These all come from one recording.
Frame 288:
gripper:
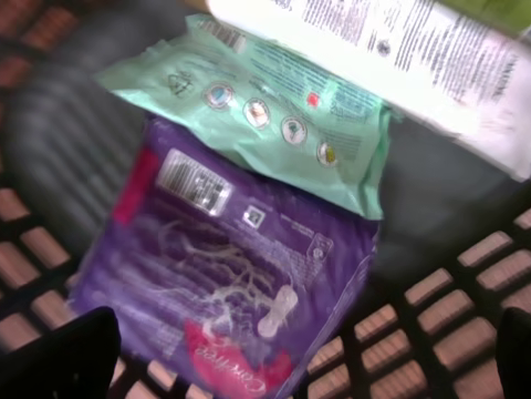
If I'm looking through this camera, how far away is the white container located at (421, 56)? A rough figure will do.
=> 152 mm
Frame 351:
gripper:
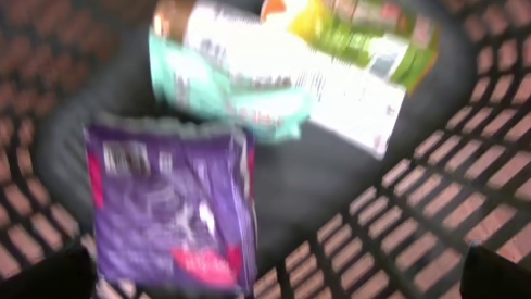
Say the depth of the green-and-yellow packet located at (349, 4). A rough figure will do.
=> 266 mm
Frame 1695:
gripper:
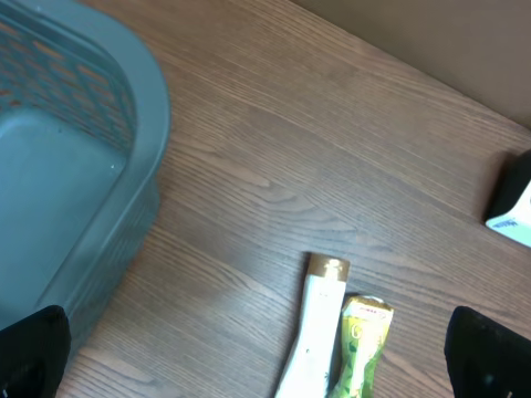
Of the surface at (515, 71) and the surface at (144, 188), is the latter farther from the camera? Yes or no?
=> no
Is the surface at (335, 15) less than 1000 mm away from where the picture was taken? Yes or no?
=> yes
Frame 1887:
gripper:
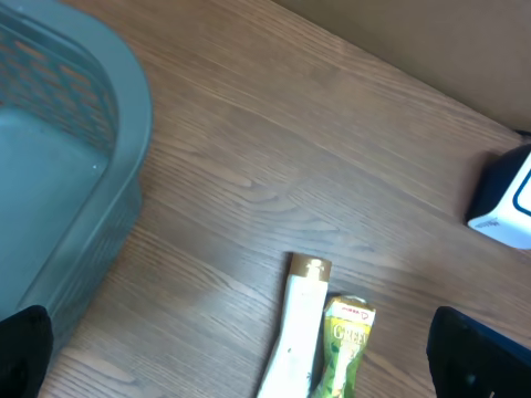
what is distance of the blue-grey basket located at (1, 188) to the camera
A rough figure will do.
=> 413 mm
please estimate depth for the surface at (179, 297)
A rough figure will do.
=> 439 mm
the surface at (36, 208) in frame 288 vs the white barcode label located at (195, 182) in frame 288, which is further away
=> the surface at (36, 208) in frame 288
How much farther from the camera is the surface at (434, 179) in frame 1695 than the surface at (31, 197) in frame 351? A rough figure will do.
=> 223 mm
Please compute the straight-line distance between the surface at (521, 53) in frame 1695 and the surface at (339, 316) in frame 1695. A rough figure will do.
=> 382 mm
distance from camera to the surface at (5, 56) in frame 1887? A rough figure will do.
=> 268 mm
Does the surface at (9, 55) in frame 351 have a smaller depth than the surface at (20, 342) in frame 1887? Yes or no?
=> no
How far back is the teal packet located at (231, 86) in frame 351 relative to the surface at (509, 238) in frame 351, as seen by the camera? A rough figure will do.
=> 105 mm
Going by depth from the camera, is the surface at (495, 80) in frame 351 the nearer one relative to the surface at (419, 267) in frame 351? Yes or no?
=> no
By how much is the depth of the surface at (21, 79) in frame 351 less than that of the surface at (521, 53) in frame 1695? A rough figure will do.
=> 193 mm
